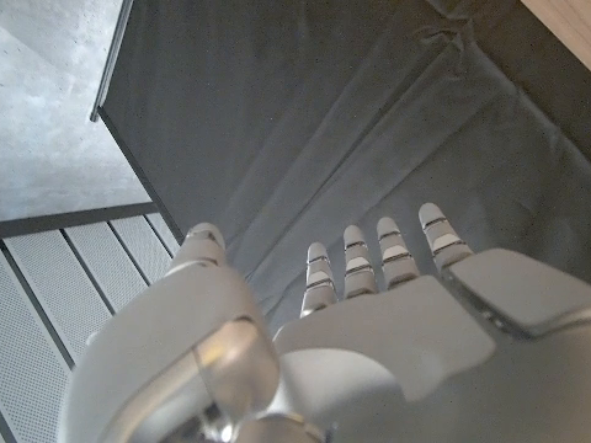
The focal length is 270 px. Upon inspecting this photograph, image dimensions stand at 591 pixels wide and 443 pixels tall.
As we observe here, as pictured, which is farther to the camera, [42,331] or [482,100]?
[42,331]

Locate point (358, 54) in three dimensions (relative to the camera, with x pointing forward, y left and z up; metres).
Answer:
(0.503, -0.119, 0.282)

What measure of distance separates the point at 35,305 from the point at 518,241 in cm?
153.6

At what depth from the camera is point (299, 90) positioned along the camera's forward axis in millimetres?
574

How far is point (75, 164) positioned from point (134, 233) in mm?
424

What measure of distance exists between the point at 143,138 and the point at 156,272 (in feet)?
2.672

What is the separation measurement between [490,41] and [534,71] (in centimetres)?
7.7

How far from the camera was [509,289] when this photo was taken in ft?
0.190

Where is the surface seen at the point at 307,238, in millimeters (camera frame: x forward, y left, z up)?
(603, -29, -34)

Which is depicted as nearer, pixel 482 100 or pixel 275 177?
pixel 482 100

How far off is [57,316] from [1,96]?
2.365 ft

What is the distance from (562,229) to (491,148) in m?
0.151

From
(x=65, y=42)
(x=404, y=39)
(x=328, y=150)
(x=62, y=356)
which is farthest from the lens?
(x=62, y=356)

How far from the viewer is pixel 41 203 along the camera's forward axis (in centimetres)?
126.5

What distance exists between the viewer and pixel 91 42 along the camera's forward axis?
36.71 inches

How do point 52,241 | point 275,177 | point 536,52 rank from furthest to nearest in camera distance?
1. point 52,241
2. point 275,177
3. point 536,52

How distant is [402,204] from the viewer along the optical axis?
0.493 metres

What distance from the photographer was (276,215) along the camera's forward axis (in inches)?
25.16

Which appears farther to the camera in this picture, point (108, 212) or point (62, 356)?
point (108, 212)

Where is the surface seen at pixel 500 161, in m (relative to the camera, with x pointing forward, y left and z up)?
(0.408, -0.325, 0.087)

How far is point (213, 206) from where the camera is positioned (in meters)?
0.744

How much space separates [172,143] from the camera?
802 mm

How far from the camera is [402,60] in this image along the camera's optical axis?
0.465 m
